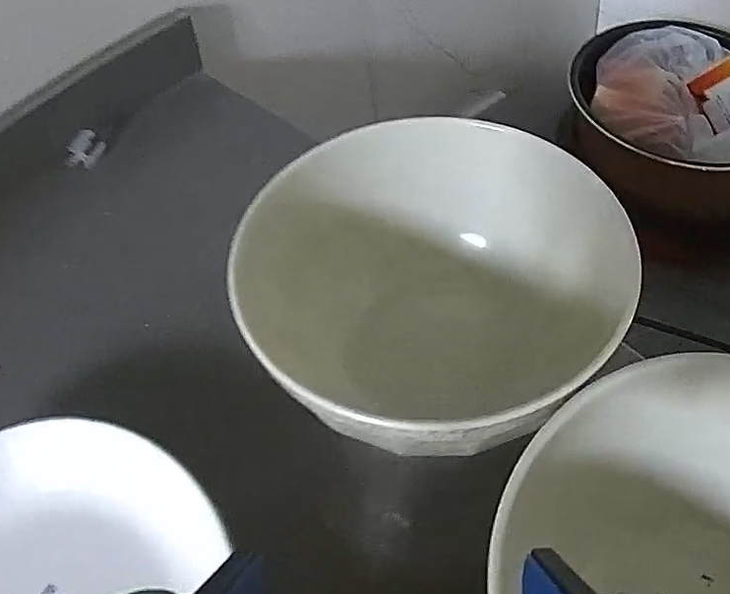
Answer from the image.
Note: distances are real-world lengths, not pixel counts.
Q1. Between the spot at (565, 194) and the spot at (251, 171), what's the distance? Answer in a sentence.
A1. The Euclidean distance from the spot at (565, 194) to the spot at (251, 171) measures 19.5 cm.

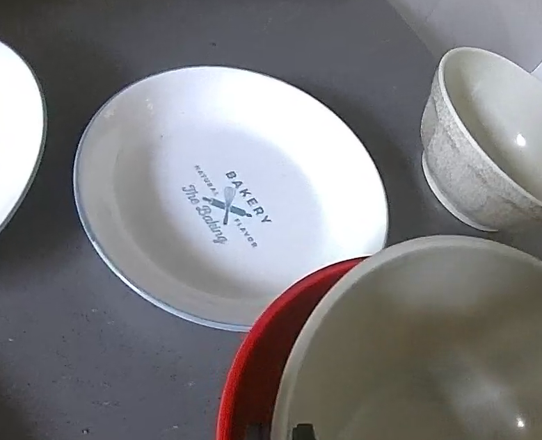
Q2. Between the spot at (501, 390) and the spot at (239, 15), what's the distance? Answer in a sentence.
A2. The Euclidean distance from the spot at (501, 390) to the spot at (239, 15) measures 34.6 cm.

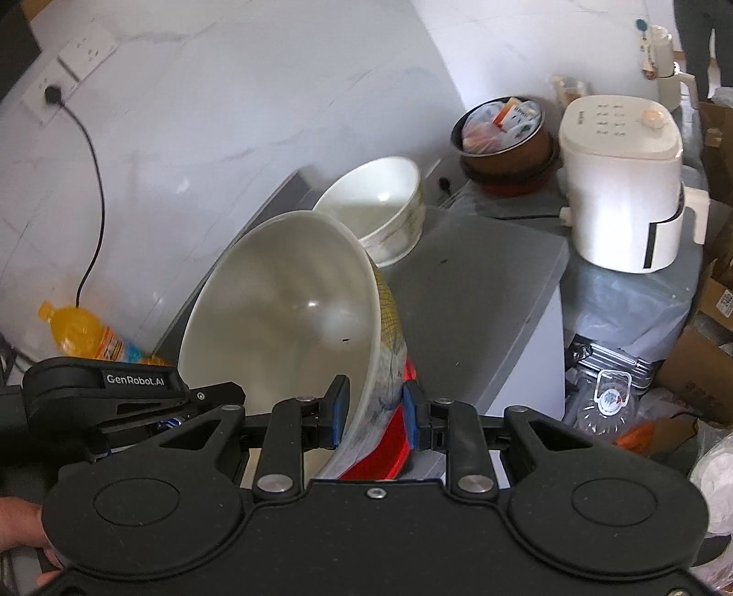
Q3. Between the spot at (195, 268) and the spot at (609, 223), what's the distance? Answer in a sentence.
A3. The Euclidean distance from the spot at (195, 268) to the spot at (609, 223) measures 69.5 cm.

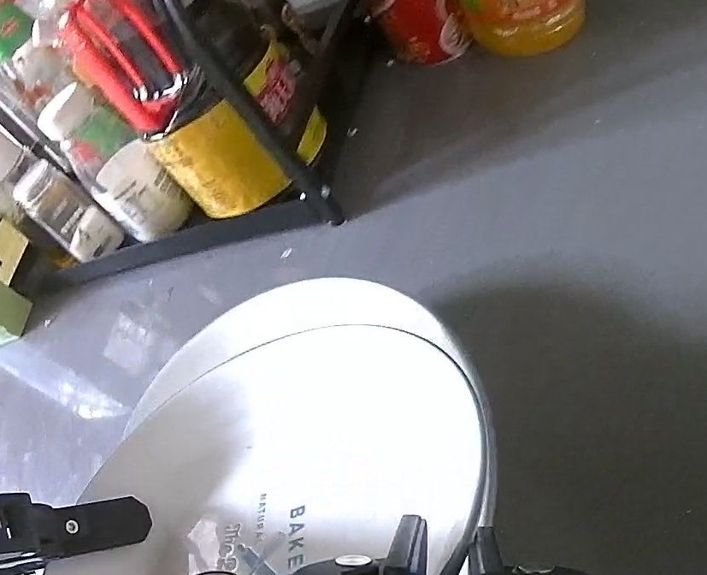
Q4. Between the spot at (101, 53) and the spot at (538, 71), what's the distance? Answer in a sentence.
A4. The Euclidean distance from the spot at (101, 53) to the spot at (538, 71) measures 26.5 cm.

